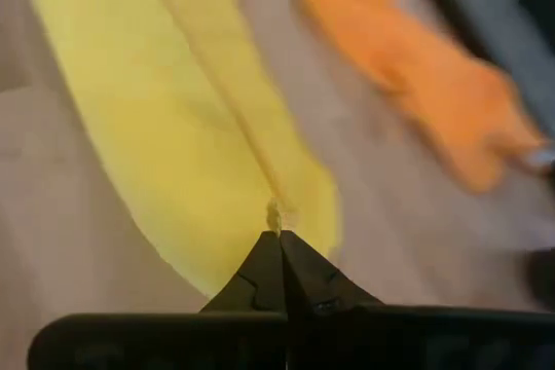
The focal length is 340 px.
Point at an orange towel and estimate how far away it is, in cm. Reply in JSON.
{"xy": [451, 91], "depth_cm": 34.4}
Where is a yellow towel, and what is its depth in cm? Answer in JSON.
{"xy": [157, 56], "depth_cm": 28.6}
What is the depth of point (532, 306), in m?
0.345
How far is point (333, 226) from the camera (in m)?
0.298
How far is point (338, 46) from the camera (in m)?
0.359
